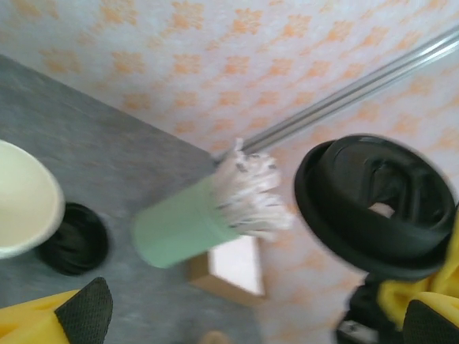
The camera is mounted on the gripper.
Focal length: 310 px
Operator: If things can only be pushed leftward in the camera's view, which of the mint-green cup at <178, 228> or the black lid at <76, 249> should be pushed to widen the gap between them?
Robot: The black lid.
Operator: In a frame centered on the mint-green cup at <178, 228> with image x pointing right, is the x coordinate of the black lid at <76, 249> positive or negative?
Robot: Negative.
